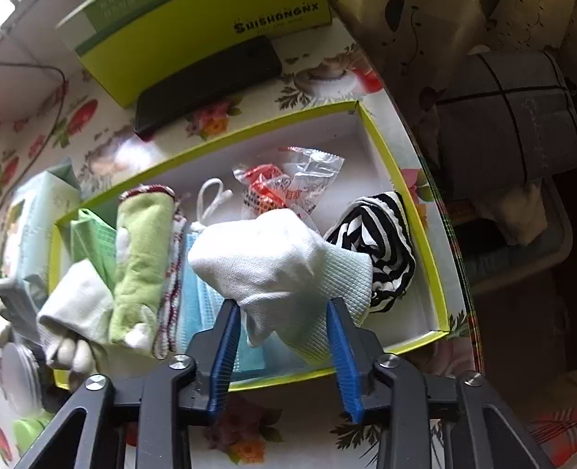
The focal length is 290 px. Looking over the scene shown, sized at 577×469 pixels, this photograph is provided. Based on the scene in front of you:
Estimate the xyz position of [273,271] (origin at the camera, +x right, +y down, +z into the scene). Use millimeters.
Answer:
(-6, 15, 115)

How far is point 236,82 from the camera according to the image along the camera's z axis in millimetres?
239

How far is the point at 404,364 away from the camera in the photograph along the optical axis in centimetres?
7.7

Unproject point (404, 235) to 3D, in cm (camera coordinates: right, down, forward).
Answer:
(6.1, 0.1, 14.3)

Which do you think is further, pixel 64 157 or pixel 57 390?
pixel 64 157

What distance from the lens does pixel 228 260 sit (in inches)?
4.71

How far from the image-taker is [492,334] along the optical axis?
1.996 feet

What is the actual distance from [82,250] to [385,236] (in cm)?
21.8

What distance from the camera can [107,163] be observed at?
25.8 cm

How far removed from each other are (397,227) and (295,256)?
6.0 centimetres

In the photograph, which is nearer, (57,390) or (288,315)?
(288,315)

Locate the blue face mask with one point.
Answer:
(200, 289)

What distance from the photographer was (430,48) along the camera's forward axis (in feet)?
0.843

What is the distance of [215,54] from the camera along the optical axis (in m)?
0.262

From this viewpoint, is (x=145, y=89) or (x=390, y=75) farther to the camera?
(x=390, y=75)

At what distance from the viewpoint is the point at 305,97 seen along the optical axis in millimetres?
226

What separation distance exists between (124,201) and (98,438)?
0.558 ft

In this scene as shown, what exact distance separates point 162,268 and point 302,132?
0.129 metres
